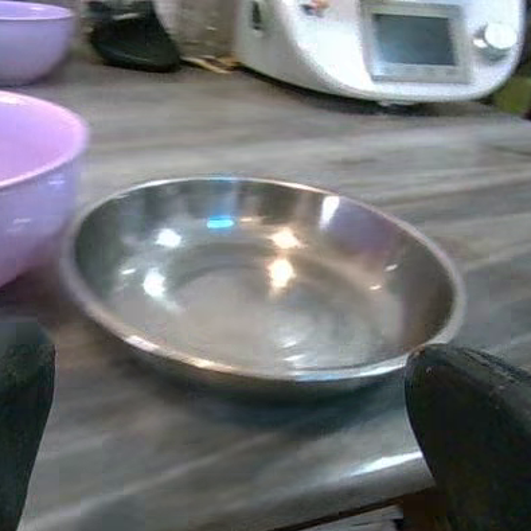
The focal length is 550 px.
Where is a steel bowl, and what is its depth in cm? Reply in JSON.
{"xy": [262, 276], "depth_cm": 24.9}
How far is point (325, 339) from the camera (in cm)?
21.8
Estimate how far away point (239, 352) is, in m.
0.209
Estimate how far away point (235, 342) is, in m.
0.214
